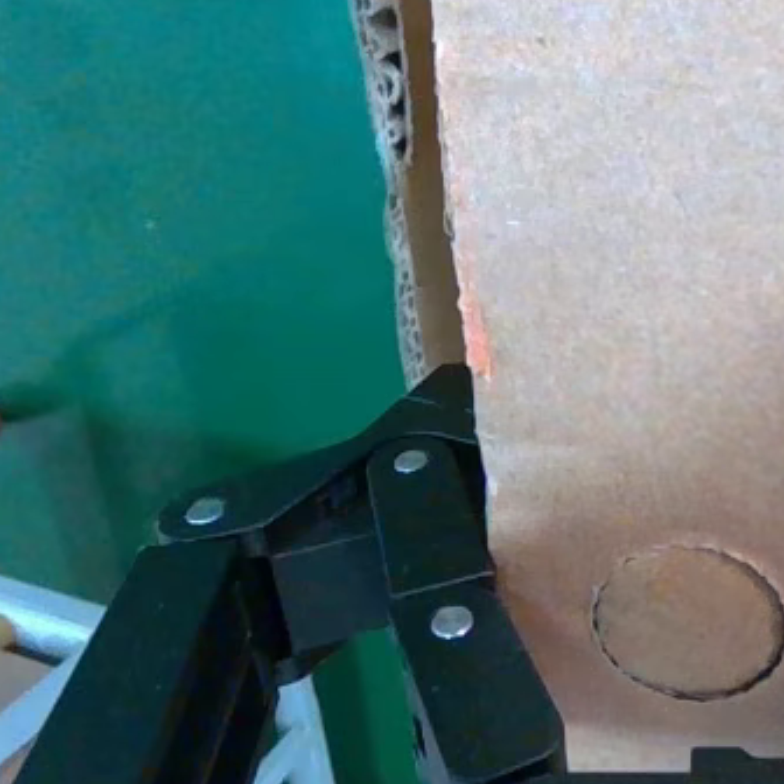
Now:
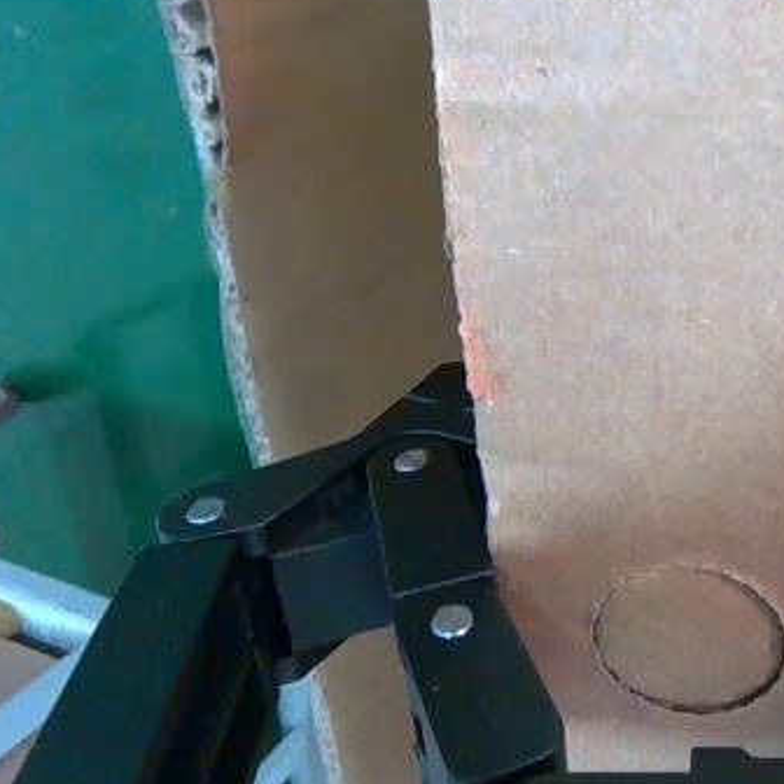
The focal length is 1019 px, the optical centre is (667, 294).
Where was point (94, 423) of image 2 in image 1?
[79, 441]
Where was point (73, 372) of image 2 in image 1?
[55, 391]
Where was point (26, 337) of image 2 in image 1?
[6, 355]
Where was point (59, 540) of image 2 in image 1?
[46, 556]
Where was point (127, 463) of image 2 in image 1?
[111, 475]
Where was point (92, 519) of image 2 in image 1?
[78, 533]
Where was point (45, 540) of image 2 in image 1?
[32, 556]
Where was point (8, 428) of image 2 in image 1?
out of view
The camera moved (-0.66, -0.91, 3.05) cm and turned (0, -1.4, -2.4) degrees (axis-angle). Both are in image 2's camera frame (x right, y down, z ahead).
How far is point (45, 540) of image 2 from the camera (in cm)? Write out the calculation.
Match in image 1: (32, 556)
Lens distortion: small
Corrected for the turn = (32, 556) rotated by (0, 1.4, 2.4) degrees = (56, 526)
Shift in y = 526 - 540 = -14 px
Pixels from centre = 526 - 294 = 232 px
Depth = (focal length · move down - pixels from centre · move ahead) / shift = (1019 · (-0.91) - 232 · 3.05) / (-14) = (-927.29 - 707.6) / (-14) = -1634.89 / (-14) = 116.8 cm
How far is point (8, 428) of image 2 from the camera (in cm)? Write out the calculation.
Match in image 1: out of view, so can't triangulate
Depth ≈ 111.4 cm
